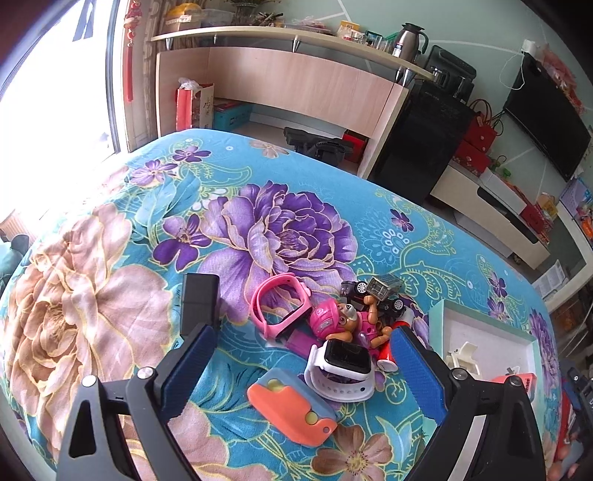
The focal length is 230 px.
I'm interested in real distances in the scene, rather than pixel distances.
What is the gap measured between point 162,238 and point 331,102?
129.9 cm

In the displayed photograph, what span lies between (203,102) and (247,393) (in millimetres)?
1372

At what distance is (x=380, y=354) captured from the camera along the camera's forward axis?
0.193m

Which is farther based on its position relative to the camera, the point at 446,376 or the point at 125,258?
the point at 125,258

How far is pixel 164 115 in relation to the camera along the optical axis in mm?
942

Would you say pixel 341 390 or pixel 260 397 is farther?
pixel 341 390

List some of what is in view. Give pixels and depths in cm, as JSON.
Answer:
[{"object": "orange-and-blue block", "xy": [293, 409], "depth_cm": 13.8}, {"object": "black adapter", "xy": [200, 302], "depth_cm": 15.5}, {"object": "toy car", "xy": [378, 291], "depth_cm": 19.5}, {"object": "white smartwatch", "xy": [343, 366], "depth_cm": 14.5}, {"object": "pink watch", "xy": [280, 305], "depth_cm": 21.1}]

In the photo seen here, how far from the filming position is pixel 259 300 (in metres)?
0.200

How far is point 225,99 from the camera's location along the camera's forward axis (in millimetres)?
1196

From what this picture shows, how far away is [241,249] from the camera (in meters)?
0.236

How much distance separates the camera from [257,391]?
0.141 metres

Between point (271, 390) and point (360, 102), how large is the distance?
4.548 feet

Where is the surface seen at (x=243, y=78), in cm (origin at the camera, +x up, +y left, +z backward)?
(116.2, 36.7, -106.8)

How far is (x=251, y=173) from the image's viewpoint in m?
0.323

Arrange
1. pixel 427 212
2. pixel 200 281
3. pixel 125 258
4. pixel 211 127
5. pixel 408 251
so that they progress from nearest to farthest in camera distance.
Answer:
pixel 200 281 < pixel 125 258 < pixel 408 251 < pixel 427 212 < pixel 211 127

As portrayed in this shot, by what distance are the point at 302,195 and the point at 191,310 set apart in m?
0.227

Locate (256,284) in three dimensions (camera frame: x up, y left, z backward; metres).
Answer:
(-0.023, 0.043, -0.219)

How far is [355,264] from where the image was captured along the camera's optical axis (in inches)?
10.38
